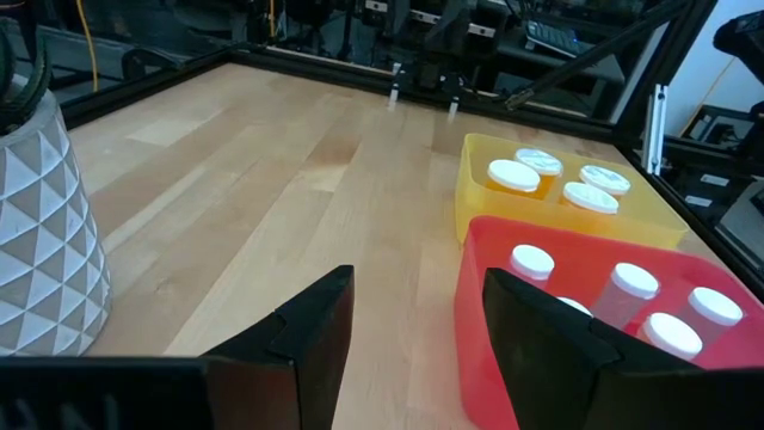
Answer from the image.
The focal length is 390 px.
Wrist image vertical direction from the gripper's centerline for the white cap @ (712, 303)	down
lateral gap from the fingertips to the yellow bin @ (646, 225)	right by 19.7 cm
the white cap @ (712, 303) lateral displacement from the fingertips	right by 19.3 cm
lateral correction for the bottle @ (633, 286)	right by 14.6 cm
